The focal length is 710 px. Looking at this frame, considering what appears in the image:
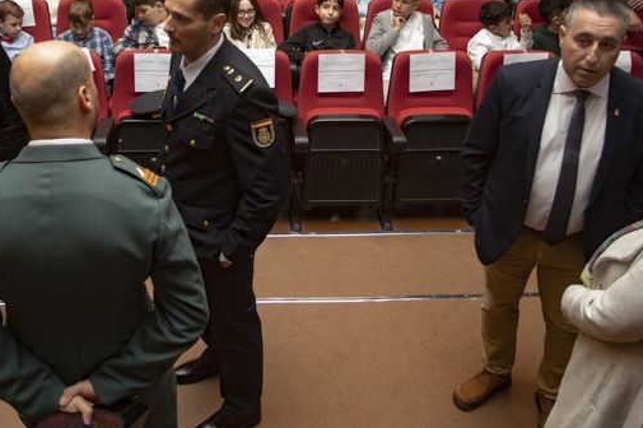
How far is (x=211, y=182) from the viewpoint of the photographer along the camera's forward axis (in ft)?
7.10

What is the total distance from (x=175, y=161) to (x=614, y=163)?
1.35 meters

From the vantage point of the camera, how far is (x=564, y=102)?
231 centimetres

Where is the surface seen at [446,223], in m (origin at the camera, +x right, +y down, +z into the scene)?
(0.69, 0.04, 4.14)

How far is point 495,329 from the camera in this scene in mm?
2846

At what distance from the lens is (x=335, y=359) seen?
3111mm

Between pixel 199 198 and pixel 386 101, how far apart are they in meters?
2.28

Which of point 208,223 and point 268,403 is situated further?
point 268,403

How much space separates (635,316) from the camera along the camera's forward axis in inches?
68.5

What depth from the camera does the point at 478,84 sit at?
424cm

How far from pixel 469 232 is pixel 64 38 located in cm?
269

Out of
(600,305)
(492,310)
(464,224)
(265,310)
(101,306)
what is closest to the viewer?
(101,306)

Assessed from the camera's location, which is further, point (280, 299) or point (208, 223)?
point (280, 299)

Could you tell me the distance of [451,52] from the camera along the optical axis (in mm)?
4060

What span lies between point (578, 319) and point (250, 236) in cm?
90

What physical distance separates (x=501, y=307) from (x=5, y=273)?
6.29ft

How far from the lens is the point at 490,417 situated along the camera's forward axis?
9.60ft

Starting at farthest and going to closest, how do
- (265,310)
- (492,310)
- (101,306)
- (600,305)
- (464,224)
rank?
(464,224) > (265,310) > (492,310) > (600,305) > (101,306)

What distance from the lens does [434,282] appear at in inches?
143

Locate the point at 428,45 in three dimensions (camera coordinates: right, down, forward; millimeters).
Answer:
(670, -1078, 4531)

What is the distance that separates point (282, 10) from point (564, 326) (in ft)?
10.8

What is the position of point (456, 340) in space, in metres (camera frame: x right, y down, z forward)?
(0.57, 0.54, 3.28)

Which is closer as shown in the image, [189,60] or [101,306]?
[101,306]
